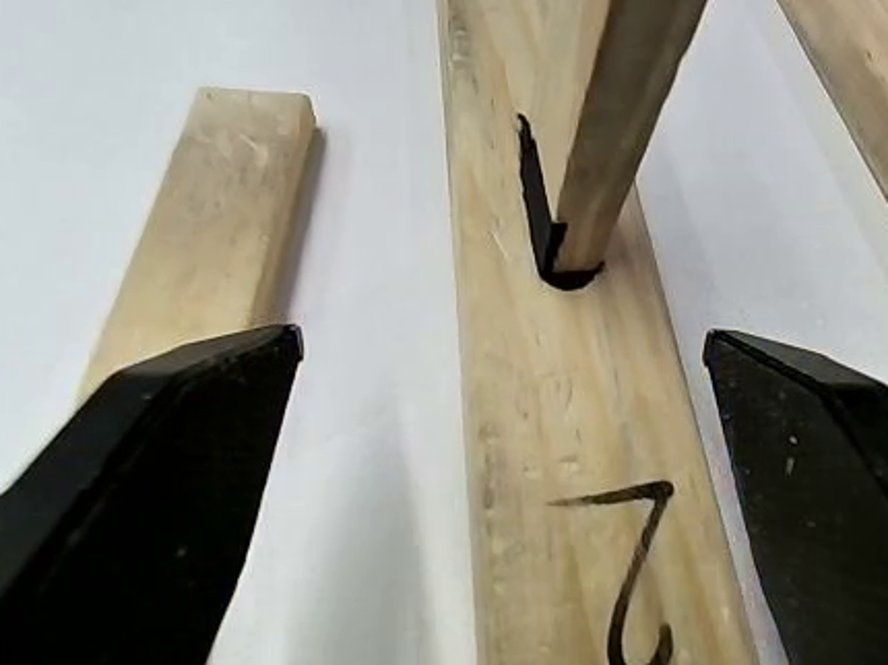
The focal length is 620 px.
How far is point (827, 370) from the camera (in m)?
0.076
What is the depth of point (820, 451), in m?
0.068
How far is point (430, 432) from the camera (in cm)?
11.9
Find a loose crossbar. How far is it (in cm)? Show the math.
Pixel: (211, 238)
Edge pixels: (143, 227), (285, 284)
Size in the image = sqrt((285 - 143)^2 + (284 - 227)^2) = 153 px
Real size ≈ 2.9 cm
Depth = focal length * real size / size in the image = 620 * 2.9 / 153 = 11.8 cm
